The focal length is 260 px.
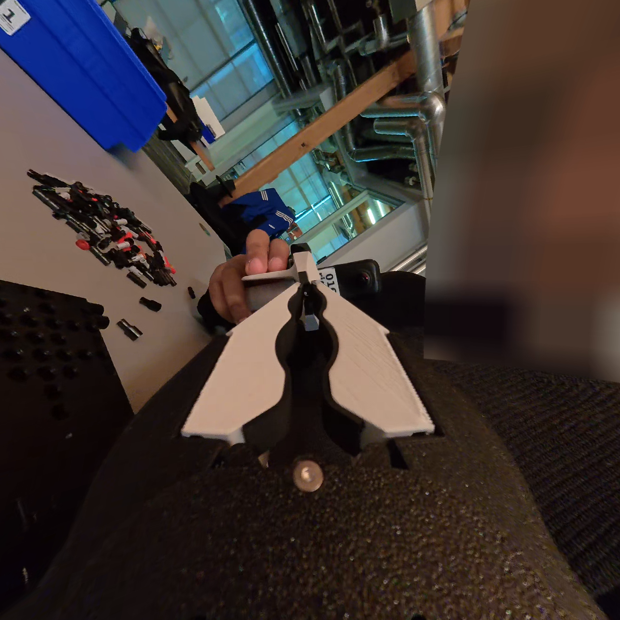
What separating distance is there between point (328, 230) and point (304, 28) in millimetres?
2968

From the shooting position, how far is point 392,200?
3.56 metres

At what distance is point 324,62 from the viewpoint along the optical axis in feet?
12.34

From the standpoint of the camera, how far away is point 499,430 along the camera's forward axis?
210 millimetres

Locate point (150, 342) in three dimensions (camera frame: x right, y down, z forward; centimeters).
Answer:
(-12.0, 2.4, 19.6)

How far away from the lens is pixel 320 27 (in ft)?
11.02

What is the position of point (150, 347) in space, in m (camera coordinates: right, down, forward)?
(-0.118, 0.028, 0.192)

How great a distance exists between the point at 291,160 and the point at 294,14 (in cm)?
308.8

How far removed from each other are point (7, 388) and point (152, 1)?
7.71 m

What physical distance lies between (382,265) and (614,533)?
138.04 inches

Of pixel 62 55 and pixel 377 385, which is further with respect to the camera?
pixel 62 55

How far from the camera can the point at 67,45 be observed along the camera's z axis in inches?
10.99

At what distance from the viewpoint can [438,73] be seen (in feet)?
7.39

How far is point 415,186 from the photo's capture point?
3318 mm

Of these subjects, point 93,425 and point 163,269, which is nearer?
point 93,425

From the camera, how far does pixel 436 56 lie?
85.89 inches

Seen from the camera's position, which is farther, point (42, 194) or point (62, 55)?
point (62, 55)

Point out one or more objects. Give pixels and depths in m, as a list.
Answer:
- black perforated block [43, 352]: 0.102 m
- pale table [36, 151]: 0.217 m
